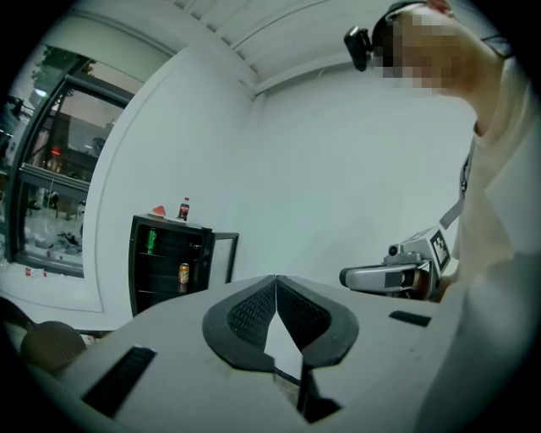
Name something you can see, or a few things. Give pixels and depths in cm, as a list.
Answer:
- fridge (165, 262): 64.1 cm

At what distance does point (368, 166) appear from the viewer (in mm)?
639

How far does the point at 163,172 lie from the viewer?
0.69m

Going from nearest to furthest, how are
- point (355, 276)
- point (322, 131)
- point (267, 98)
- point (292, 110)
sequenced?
point (355, 276), point (322, 131), point (292, 110), point (267, 98)

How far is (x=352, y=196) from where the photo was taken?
0.66 metres

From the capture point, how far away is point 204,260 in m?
0.58

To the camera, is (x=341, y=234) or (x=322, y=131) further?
(x=322, y=131)

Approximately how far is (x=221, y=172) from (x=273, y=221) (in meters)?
0.67

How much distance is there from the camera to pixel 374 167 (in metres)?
0.62

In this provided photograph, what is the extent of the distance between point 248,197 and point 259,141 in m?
0.55

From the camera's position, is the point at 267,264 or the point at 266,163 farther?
the point at 266,163

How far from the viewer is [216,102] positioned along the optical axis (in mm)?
933

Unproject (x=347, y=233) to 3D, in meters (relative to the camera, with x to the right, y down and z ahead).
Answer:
(0.397, 0.103, 0.632)

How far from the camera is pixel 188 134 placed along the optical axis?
0.80 metres

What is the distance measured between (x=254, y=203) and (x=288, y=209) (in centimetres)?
28.4

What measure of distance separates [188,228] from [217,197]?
0.54m

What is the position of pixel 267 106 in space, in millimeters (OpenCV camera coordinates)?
(-68, -1217, 1187)

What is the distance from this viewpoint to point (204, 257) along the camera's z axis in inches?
22.83
